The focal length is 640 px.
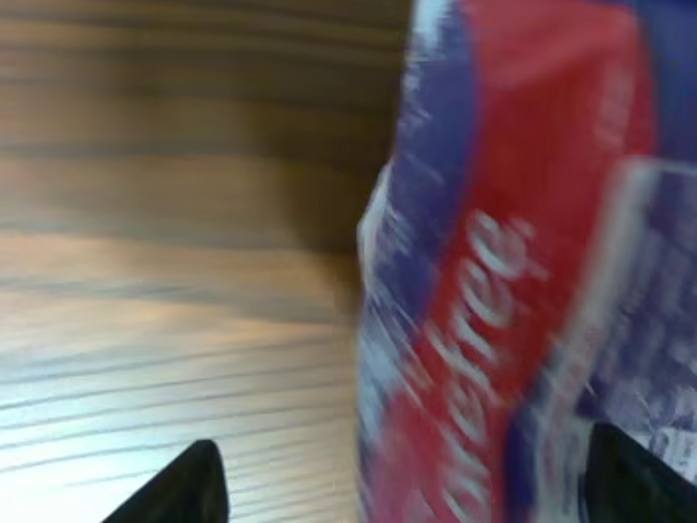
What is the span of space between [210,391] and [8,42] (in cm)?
10.0

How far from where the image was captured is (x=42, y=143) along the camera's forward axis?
6.33 inches

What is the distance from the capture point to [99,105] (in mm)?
164

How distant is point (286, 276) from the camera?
18.4 centimetres

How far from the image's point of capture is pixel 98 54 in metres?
0.16

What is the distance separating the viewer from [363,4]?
184 mm

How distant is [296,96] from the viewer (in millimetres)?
181

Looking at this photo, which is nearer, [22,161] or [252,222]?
[22,161]

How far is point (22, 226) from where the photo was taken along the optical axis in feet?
0.53

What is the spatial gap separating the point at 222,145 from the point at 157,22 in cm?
3.5

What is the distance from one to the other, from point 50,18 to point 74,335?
0.256ft

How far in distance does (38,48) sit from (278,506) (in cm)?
13.8

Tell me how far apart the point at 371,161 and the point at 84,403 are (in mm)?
102

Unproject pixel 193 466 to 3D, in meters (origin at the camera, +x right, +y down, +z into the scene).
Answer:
(-0.020, 0.027, 0.085)

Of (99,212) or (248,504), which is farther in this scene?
(248,504)

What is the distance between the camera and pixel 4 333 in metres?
0.16

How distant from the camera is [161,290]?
0.570 ft

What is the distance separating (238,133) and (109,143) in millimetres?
33

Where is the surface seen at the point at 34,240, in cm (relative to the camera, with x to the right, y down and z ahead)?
(-7.7, -0.5, 16.2)

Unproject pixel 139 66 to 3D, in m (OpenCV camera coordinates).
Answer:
(-0.053, -0.050, 0.166)

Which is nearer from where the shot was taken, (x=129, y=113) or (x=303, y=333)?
(x=129, y=113)
